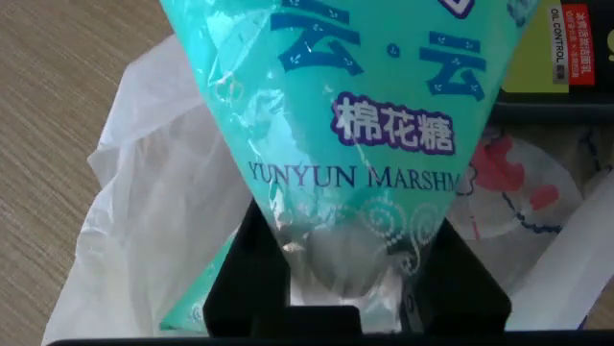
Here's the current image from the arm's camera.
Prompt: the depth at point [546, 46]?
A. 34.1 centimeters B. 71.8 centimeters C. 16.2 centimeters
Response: C. 16.2 centimeters

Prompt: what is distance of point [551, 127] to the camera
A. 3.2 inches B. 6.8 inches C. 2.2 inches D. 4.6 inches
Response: B. 6.8 inches

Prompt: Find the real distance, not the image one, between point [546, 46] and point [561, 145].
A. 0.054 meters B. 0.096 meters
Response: A. 0.054 meters

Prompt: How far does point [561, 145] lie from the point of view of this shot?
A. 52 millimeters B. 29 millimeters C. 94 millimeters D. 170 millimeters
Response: D. 170 millimeters

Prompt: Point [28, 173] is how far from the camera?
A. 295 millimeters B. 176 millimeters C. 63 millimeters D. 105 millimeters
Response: B. 176 millimeters

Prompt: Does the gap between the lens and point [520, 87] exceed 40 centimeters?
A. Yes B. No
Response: B. No

